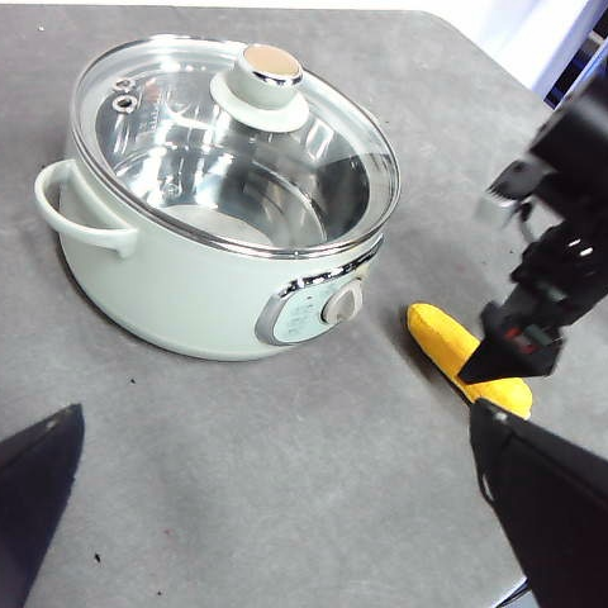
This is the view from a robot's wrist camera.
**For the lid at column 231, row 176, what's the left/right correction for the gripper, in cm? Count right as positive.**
-4.1

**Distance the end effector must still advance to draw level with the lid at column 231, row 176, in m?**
0.405

